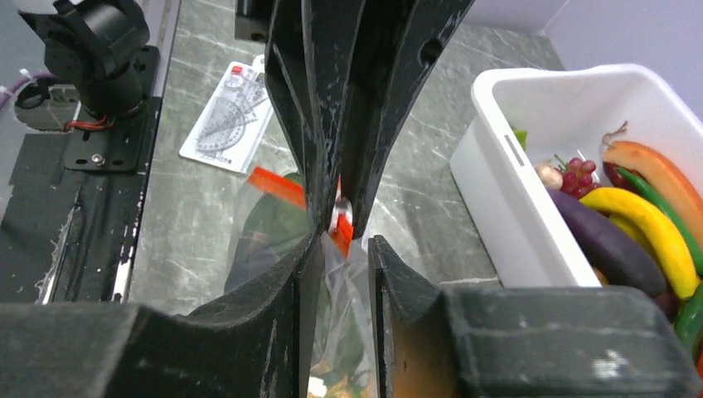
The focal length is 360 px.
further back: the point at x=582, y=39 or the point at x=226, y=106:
The point at x=582, y=39
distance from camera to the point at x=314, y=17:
10.5 centimetres
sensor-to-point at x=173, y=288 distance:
35.8 centimetres
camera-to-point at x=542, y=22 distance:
75.7 centimetres
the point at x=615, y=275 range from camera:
39.4 centimetres
